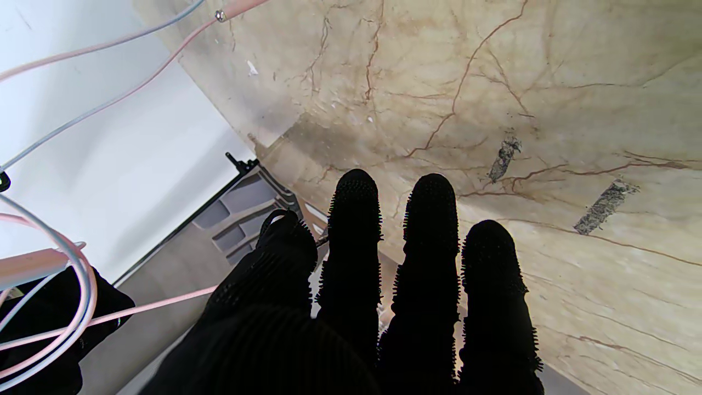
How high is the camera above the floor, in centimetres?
12 centimeters
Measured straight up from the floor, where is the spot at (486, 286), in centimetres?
8 centimeters
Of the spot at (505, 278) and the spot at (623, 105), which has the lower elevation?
The spot at (623, 105)
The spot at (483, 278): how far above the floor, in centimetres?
8 centimeters
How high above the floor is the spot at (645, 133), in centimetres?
0 centimeters
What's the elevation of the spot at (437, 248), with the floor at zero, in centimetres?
8 centimeters
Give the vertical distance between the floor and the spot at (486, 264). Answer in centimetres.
8 centimeters
